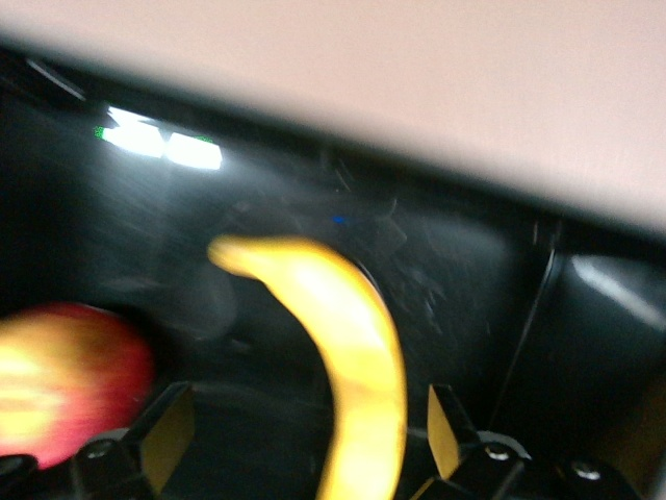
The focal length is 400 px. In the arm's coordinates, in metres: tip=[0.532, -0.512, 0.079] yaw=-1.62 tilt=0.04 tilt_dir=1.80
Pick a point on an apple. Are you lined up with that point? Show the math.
Apple: at (62, 376)
Spot straight below the gripper: (323, 349)
Gap right in the image ≈ -0.109 m
Gap up in the image ≈ 0.011 m, ignoring height (the point only appears below the landing spot because of the viewpoint)
Image right, in the arm's axes = (cos(yaw), sin(yaw)) = (cos(-1.62), sin(-1.62)) = (-0.049, -0.999)
Image up, in the arm's axes = (-sin(yaw), cos(yaw)) = (0.999, -0.049)
Move = gap right × image right + gap up × image up = -0.109 × (-0.049, -0.999) + 0.011 × (0.999, -0.049) = (0.016, 0.108) m
Target = tip + move = (0.532, -0.512) + (0.016, 0.108) = (0.548, -0.404) m
Length of the move = √(0.016² + 0.108²) = 0.109 m
Lined up (within 0.02 m)? 0.109 ≥ 0.02, so no
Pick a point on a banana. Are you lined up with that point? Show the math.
Banana: at (354, 355)
Spot straight below the gripper: (323, 349)
Gap right in the image ≈ 0.018 m
Gap up in the image ≈ 0.009 m
Image right, in the arm's axes = (cos(yaw), sin(yaw)) = (cos(-1.62), sin(-1.62)) = (-0.049, -0.999)
Image up, in the arm's axes = (-sin(yaw), cos(yaw)) = (0.999, -0.049)
Move = gap right × image right + gap up × image up = 0.018 × (-0.049, -0.999) + 0.009 × (0.999, -0.049) = (0.008, -0.018) m
Target = tip + move = (0.532, -0.512) + (0.008, -0.018) = (0.540, -0.530) m
Length of the move = √(0.008² + (-0.018)²) = 0.01970 m
Lined up (within 0.02 m)? 0.01970 < 0.02, so yes
